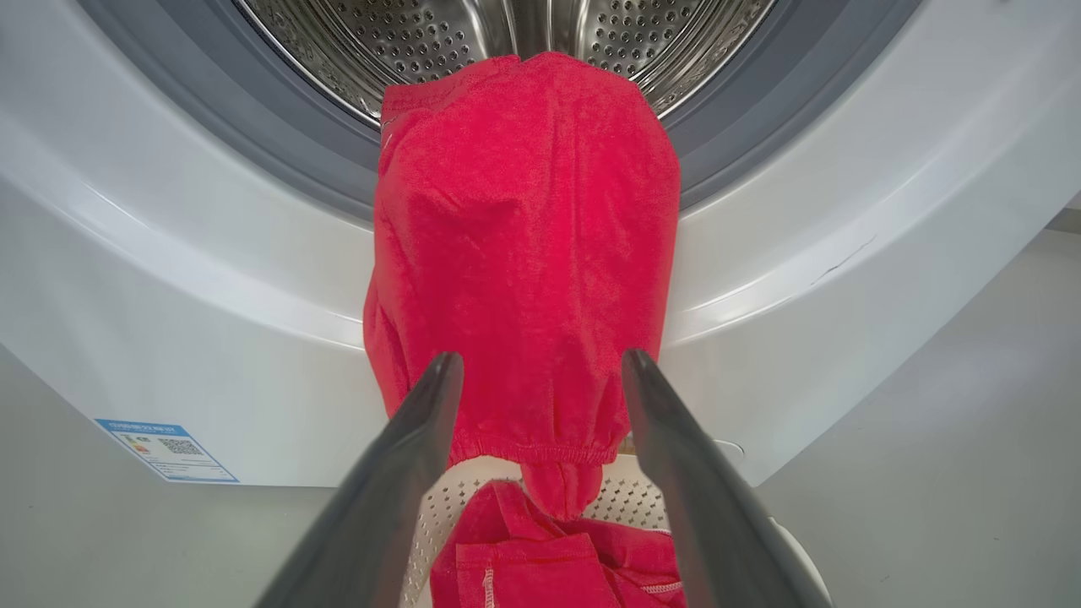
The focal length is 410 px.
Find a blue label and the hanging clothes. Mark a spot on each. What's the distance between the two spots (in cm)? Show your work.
Blue label: at (165, 448), depth ≈ 34.9 cm
Hanging clothes: at (523, 236), depth ≈ 17.7 cm
Difference in the image plane ≈ 36.4 cm
Depth difference = 34.9 − 17.7 = 17.2 cm
Straight-line distance = √(difference in the image plane² + depth difference²) = √(36.4² + 17.2²) = 40.3 cm
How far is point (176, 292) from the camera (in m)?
0.216
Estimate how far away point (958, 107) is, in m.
0.171
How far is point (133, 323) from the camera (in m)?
0.233
